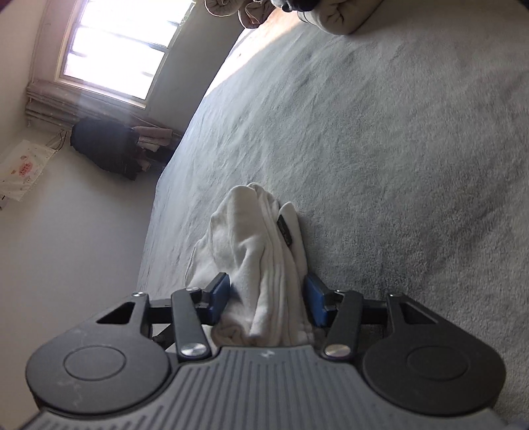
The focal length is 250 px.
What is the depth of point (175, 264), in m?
0.531
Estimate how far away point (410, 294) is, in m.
0.094
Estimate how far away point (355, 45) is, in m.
0.185
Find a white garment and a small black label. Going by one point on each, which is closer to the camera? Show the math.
White garment: at (268, 293), depth ~ 11.9 cm
Small black label: at (281, 224), depth ~ 15.6 cm
Compare the depths: 11.9 < 15.6
Closer: white garment
